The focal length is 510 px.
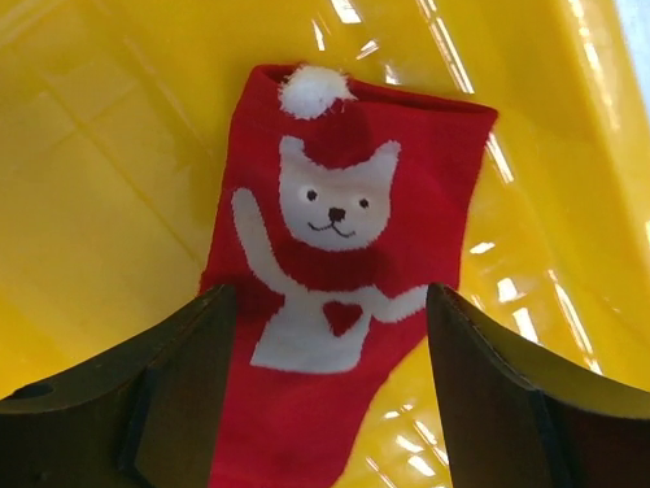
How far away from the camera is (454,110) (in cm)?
14.8

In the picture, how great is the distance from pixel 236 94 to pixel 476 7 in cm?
7.1

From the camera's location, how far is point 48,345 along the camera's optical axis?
0.18m

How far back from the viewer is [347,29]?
0.14 meters

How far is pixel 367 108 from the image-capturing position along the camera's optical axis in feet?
0.46

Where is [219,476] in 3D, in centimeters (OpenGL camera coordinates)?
(-3.9, -8.7, -19.0)

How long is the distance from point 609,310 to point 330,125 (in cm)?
12.1

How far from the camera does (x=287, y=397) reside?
176 mm

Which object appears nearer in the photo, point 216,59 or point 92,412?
point 92,412

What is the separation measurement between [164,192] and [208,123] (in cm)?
2.7

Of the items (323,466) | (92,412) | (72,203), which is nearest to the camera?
(92,412)

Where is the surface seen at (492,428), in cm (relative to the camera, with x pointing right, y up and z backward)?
(2.9, -3.2, -8.9)

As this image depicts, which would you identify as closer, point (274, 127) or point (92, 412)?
point (92, 412)

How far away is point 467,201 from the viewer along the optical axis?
0.513ft

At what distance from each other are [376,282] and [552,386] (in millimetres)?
85

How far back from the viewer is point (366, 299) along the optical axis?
16.1cm

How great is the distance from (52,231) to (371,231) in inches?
3.99

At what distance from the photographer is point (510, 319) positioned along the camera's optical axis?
0.20m

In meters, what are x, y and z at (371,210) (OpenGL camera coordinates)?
(0.014, 0.010, -0.149)

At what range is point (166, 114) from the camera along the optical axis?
148mm

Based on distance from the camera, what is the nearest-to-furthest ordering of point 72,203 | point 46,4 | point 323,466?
point 46,4, point 72,203, point 323,466

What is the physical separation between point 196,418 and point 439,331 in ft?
0.21
